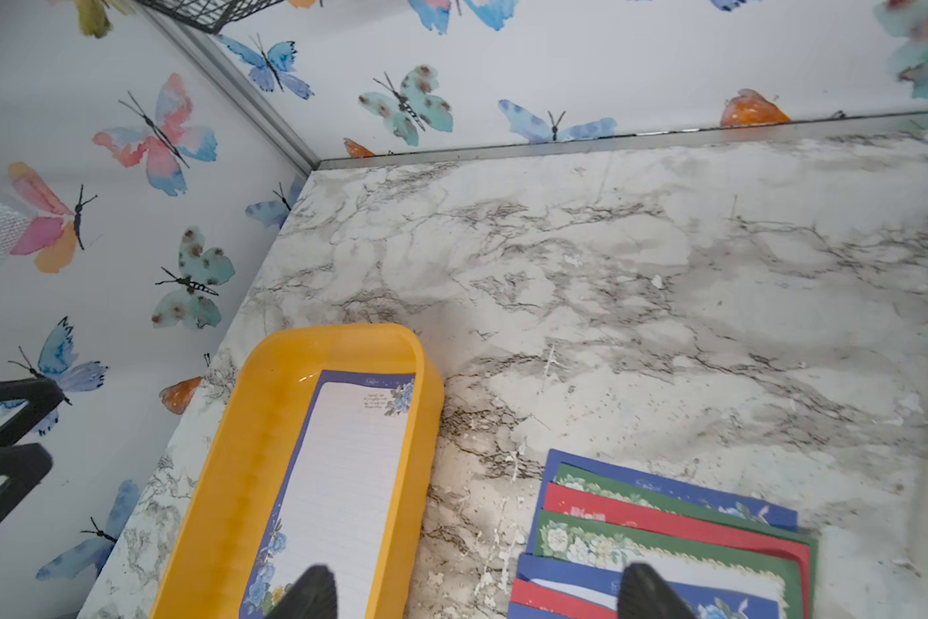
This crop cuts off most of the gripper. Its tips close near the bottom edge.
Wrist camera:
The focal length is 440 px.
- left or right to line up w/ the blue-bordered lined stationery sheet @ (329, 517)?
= left
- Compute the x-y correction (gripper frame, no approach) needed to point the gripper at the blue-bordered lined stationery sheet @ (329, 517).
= left 0.137 metres, then down 0.250 metres
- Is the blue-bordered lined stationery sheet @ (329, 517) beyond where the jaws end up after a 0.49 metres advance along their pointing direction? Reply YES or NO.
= NO
